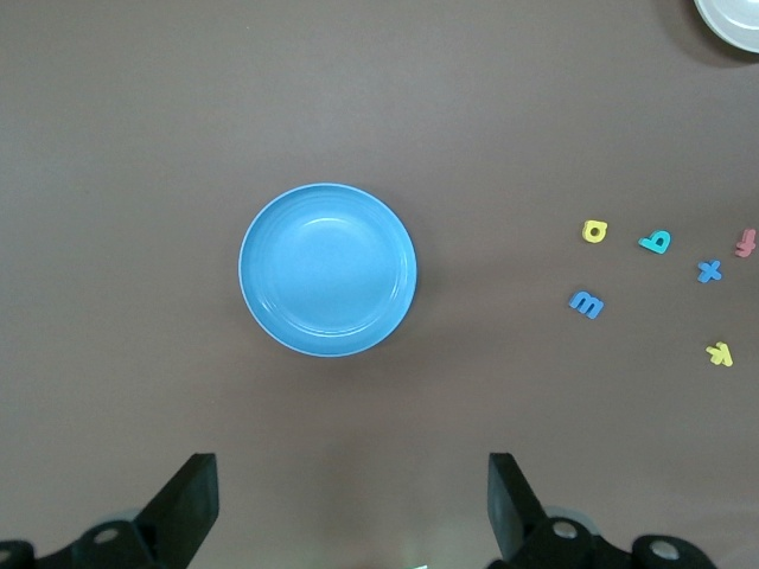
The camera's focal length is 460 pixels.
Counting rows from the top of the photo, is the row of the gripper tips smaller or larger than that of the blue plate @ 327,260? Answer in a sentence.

The row number is larger for the gripper tips.

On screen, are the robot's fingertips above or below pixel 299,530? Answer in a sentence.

The robot's fingertips appear above pixel 299,530 in the photo.

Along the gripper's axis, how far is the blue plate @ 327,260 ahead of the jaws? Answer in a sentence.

Counting only the direction the gripper points, the blue plate @ 327,260 is ahead of the jaw tips by 37 cm.

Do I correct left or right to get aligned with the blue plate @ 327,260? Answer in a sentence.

The side of the gripper that the blue plate @ 327,260 is on is the left.

